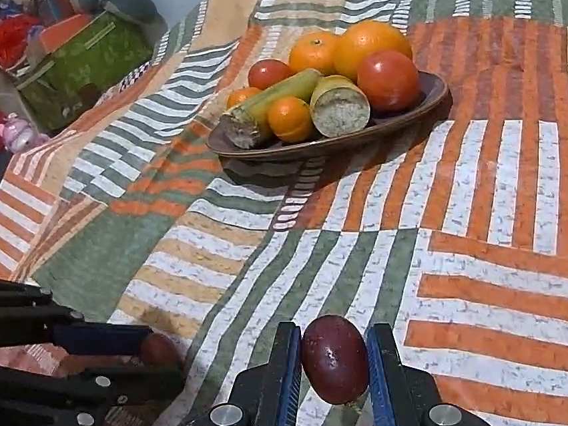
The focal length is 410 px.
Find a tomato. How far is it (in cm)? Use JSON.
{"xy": [265, 73], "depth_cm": 35.0}
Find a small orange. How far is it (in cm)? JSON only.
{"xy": [287, 115], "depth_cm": 27.7}
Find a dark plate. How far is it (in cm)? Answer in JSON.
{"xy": [409, 115], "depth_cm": 24.4}
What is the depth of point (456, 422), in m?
0.074
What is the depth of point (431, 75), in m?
0.319
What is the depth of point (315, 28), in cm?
45.2
